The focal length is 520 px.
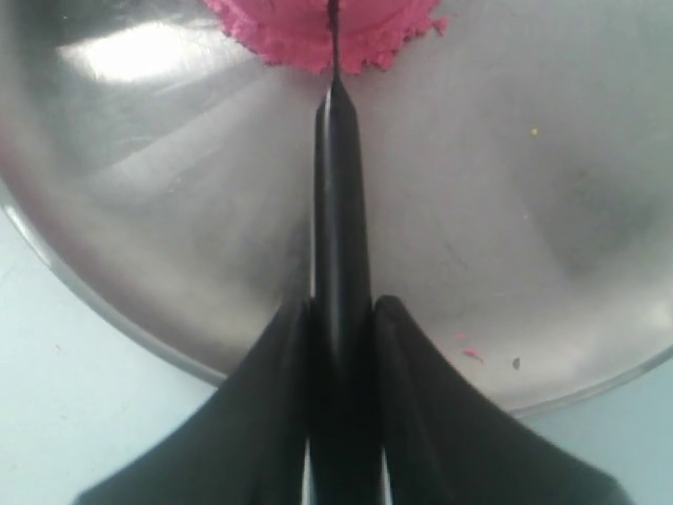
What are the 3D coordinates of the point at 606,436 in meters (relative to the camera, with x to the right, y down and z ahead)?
(0.085, 0.066, 0.165)

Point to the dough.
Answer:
[315, 33]

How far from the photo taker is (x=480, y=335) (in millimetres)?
159

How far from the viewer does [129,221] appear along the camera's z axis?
15.3 centimetres

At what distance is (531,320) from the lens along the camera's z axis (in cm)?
16.0

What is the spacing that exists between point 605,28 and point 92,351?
0.192 metres

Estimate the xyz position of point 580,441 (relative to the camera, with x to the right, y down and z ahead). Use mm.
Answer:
(77, 67, 165)

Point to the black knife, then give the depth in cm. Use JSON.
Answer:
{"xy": [339, 210], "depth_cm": 12.0}

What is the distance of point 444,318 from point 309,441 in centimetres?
9.8

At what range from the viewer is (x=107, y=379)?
0.532 feet

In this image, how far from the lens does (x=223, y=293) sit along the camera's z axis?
5.98 inches

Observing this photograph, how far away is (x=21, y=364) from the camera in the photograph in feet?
0.532

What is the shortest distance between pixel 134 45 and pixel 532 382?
6.21 inches

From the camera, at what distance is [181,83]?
15.9 cm

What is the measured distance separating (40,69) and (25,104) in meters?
0.011

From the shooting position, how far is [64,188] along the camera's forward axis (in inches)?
6.01
